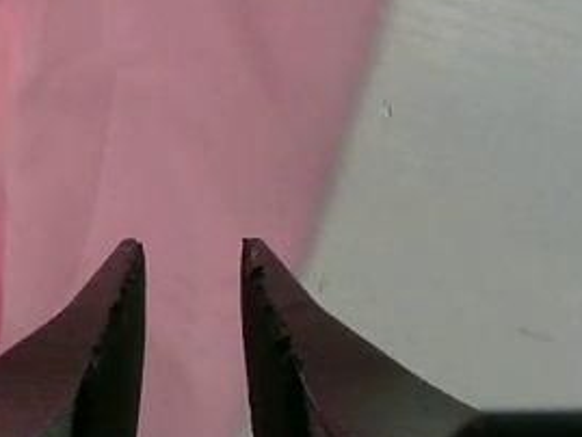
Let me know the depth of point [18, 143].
about 26.0 centimetres

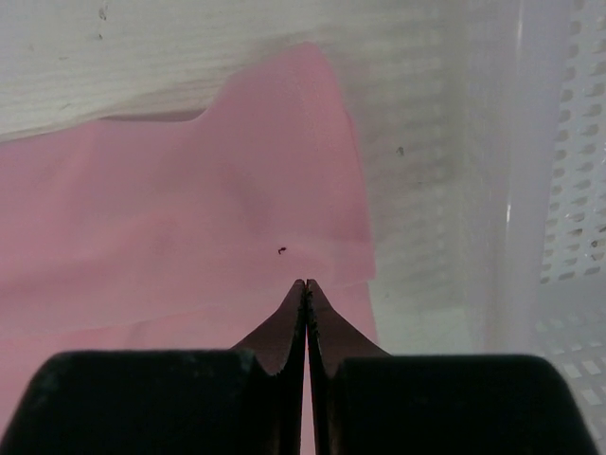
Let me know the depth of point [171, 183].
about 17.5 centimetres

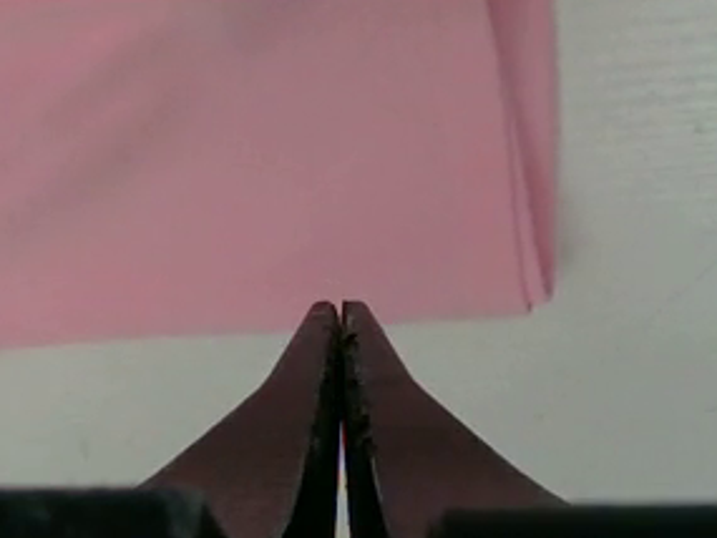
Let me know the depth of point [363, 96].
about 25.2 centimetres

